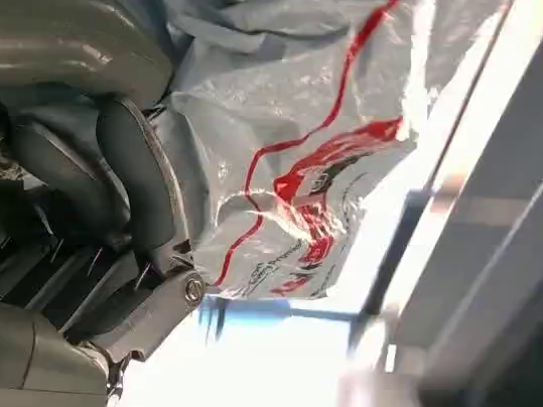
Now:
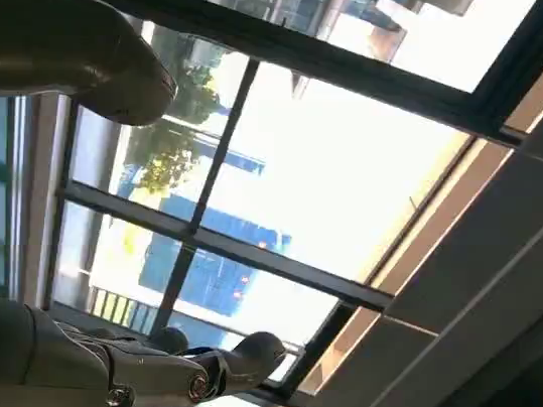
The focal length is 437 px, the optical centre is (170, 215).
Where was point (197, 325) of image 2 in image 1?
hidden
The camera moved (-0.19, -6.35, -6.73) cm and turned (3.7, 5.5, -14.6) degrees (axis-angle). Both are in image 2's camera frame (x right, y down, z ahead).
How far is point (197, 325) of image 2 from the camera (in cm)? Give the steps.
Match in image 1: hidden, so can't triangulate
Depth ≈ 382.8 cm
